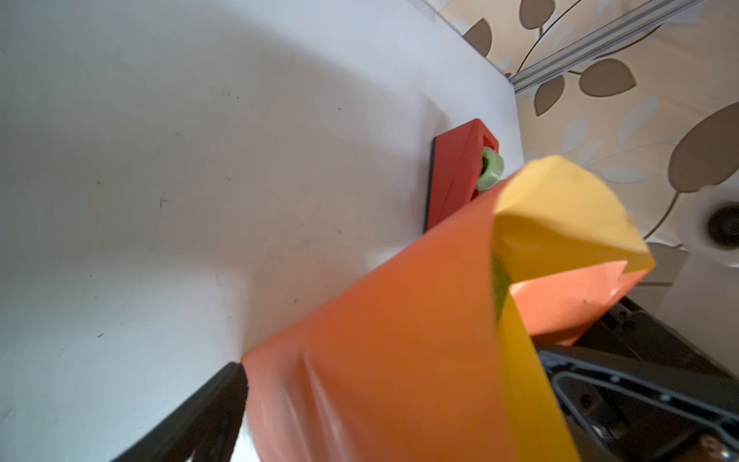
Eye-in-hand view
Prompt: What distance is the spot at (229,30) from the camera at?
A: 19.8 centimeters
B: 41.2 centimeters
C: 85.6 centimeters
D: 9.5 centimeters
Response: A

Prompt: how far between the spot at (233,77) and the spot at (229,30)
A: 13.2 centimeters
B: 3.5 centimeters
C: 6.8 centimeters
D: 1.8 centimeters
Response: B

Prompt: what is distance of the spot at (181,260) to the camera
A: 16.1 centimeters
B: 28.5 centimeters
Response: A

